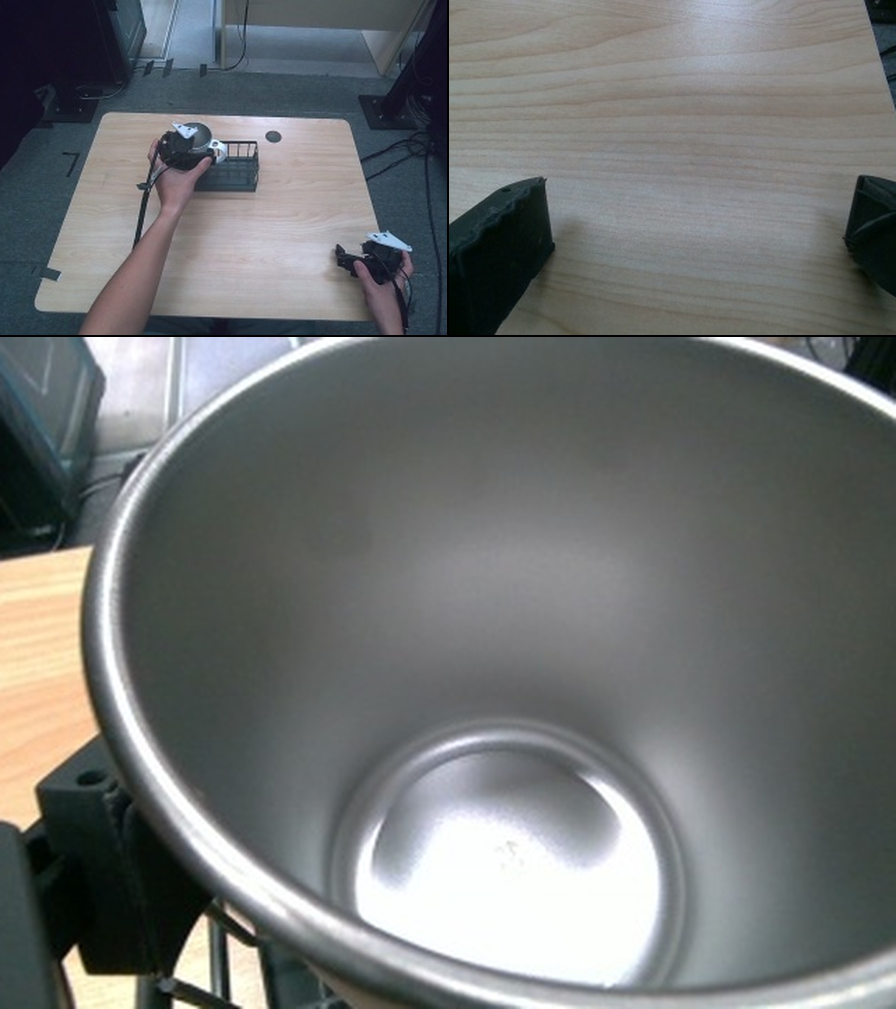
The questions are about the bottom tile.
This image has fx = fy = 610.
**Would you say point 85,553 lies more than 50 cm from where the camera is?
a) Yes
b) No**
b

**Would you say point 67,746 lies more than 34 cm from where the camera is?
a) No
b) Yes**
a

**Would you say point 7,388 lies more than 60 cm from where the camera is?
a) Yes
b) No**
a

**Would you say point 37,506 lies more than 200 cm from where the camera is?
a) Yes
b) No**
b

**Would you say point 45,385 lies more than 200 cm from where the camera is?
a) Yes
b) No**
b

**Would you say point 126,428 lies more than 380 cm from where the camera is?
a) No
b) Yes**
a

